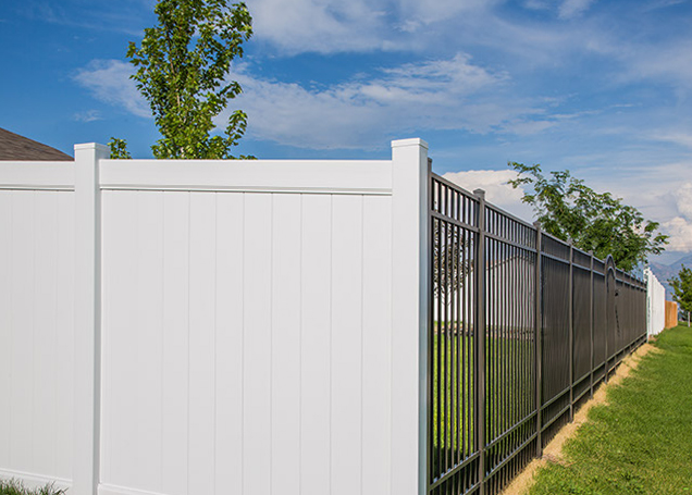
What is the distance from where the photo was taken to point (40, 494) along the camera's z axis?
4.30 meters

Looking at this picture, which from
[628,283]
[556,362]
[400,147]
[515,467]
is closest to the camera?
[400,147]

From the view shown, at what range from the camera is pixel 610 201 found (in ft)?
77.9

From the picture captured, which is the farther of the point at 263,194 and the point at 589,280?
the point at 589,280

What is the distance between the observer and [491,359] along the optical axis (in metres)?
4.49

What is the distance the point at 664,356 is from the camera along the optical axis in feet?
52.1

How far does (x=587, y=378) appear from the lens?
905cm

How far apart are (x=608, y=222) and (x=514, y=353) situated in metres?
20.4

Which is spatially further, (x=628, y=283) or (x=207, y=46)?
(x=628, y=283)

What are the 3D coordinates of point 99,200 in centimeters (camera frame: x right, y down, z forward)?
(-177, -34, 420)

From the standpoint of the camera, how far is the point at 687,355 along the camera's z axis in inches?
646

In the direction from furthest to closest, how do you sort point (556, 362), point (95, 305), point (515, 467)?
point (556, 362)
point (515, 467)
point (95, 305)

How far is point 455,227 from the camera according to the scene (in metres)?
3.81

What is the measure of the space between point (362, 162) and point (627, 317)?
528 inches

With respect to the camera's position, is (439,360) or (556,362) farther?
(556,362)

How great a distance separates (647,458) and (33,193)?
20.6 ft

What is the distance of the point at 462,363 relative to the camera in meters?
3.95

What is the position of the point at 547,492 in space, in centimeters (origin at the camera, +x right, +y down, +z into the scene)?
(164, 199, 476)

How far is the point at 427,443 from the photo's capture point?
3324 mm

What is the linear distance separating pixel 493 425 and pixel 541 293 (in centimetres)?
206

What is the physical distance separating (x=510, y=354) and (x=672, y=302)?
36.3 meters

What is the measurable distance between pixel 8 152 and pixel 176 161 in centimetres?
660

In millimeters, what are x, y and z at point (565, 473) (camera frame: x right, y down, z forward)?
(1988, 2052, 5322)
